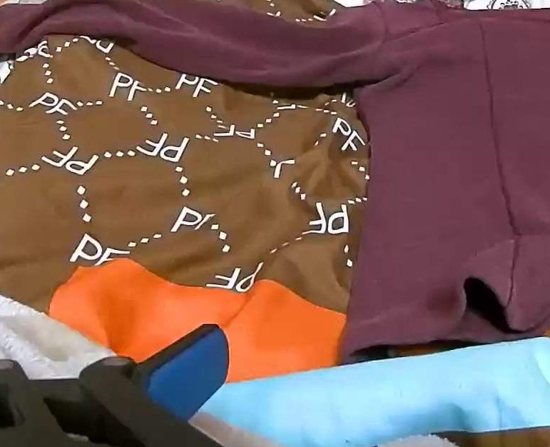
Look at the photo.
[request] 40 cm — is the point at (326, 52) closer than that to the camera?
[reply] no
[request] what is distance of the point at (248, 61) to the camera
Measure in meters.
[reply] approximately 0.474 m
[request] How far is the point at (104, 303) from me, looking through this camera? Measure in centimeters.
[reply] approximately 28.5 cm
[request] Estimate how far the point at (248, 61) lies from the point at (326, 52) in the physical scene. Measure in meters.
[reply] approximately 0.079 m
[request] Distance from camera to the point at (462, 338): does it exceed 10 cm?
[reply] yes
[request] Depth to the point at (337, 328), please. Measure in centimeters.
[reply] approximately 29.5 cm
